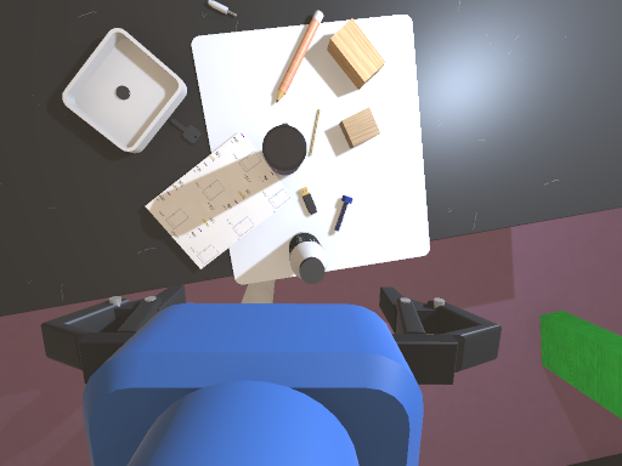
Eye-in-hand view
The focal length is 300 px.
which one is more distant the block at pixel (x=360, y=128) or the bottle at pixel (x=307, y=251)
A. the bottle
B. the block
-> B.
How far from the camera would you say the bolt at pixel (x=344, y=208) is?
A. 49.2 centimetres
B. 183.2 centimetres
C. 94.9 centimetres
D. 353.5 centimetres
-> A.
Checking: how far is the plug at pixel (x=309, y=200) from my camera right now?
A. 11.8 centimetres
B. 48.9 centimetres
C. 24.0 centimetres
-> B.
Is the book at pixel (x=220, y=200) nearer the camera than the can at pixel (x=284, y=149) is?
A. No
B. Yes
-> A.
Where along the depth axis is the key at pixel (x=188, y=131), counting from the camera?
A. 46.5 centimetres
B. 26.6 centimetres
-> A.
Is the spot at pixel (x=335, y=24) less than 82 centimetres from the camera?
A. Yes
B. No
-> A.
